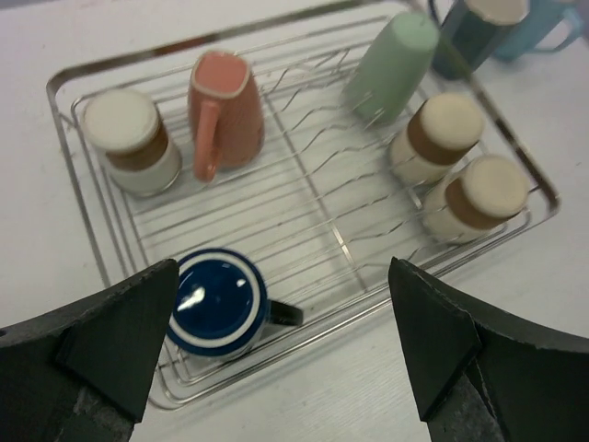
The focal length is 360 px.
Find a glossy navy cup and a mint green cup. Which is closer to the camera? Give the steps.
Glossy navy cup: pixel (224, 308), depth ≈ 26.7 cm
Mint green cup: pixel (393, 66), depth ≈ 37.3 cm
Compare the depths: 26.7 < 37.3
Answer: glossy navy cup
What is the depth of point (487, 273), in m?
0.43
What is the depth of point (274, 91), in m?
0.47
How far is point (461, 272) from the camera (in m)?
0.43
